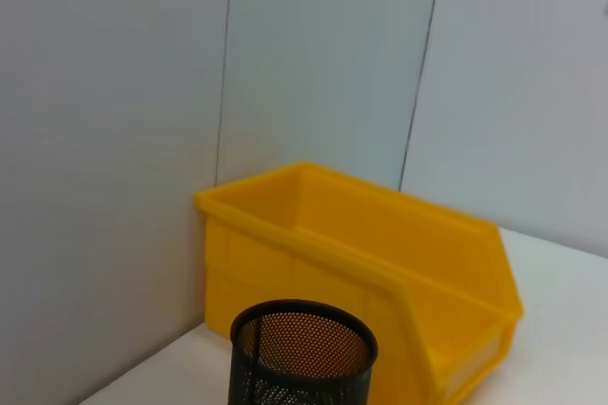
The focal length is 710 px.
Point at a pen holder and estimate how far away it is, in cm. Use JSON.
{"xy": [300, 397], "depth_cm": 36.9}
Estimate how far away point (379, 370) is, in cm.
47.3
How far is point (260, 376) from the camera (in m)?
0.372
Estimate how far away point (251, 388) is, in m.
0.380
